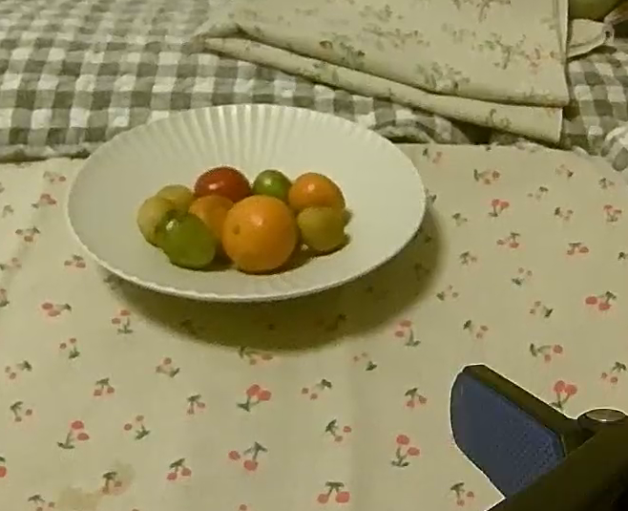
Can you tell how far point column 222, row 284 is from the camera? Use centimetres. around 37.2 centimetres
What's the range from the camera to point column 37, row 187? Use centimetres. around 46.9 centimetres
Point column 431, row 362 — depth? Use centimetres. around 35.6 centimetres
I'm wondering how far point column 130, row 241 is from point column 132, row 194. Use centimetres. around 4.8 centimetres
